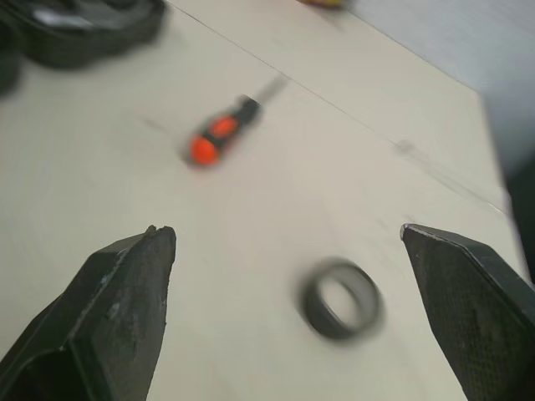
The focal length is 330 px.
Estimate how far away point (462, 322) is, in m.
0.071
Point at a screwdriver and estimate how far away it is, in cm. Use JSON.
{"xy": [209, 145], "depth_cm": 23.9}
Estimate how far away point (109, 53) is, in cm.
27.6
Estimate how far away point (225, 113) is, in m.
0.293
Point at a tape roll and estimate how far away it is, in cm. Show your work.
Location: (343, 271)
Edges: (312, 274), (367, 328)
Size in pixels = √((367 - 312)² + (328 - 274)²) = 77 px
Actual size ≈ 4.8 cm
Depth = focal length · actual size / size in pixels = 330 · 4.8 / 77 = 20.6 cm
